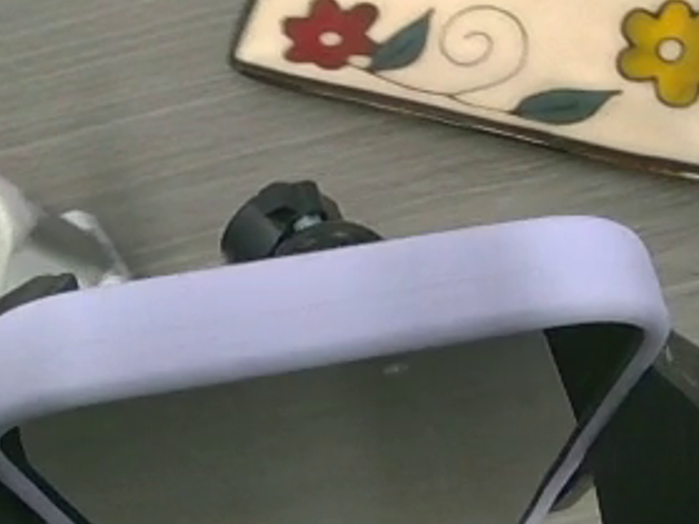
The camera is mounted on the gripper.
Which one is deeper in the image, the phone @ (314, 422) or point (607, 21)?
Point (607, 21).

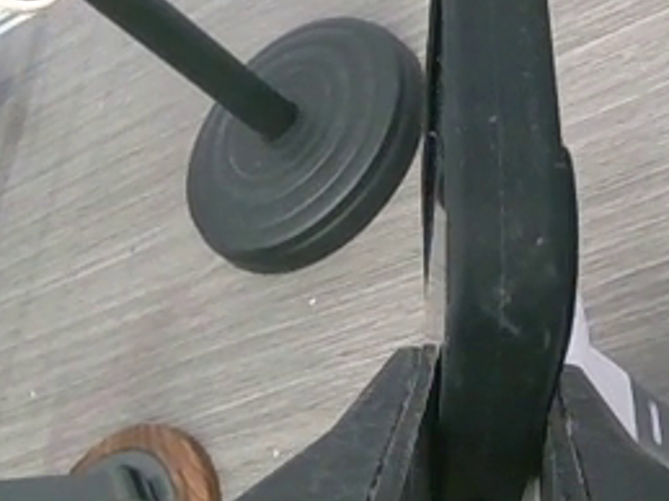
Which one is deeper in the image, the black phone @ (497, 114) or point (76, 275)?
Point (76, 275).

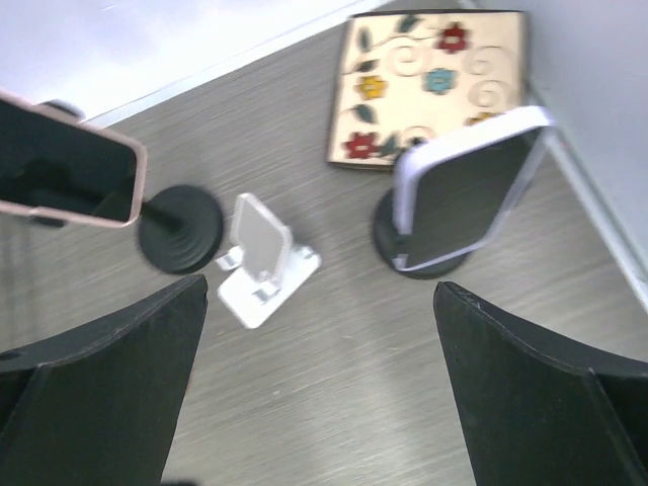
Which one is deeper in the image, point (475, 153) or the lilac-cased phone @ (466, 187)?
The lilac-cased phone @ (466, 187).

